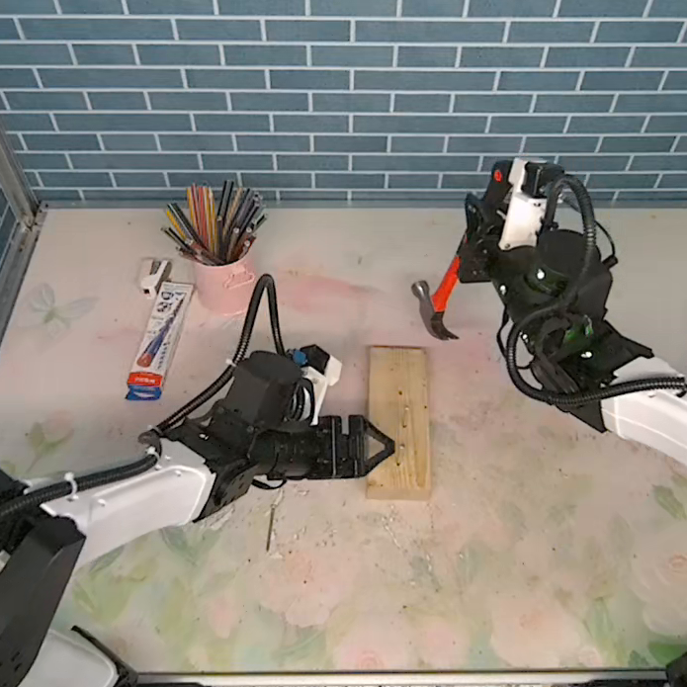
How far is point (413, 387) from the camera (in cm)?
97.0
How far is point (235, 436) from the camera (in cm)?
70.4
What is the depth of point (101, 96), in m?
1.10
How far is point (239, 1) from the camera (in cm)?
98.8
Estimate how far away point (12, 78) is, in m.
1.07
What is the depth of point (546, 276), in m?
0.63
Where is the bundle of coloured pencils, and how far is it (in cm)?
(208, 225), 104.4 cm
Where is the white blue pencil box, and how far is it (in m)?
(148, 371), 1.012 m
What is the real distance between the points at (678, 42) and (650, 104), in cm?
10.4
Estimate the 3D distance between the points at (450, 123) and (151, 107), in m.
0.46
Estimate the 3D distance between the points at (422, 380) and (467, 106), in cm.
42.9
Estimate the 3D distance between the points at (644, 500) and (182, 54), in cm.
86.8
